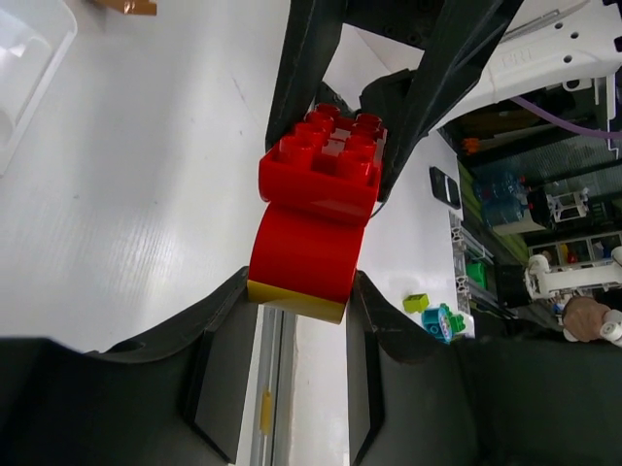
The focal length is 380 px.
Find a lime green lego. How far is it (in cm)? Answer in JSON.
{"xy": [415, 303], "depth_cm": 62.7}
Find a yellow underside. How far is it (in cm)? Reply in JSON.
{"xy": [303, 305], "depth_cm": 11.8}
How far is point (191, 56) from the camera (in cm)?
39.4
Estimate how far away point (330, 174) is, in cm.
11.0
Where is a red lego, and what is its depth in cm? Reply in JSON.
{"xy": [321, 174], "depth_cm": 10.4}
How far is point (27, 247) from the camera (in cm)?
24.8
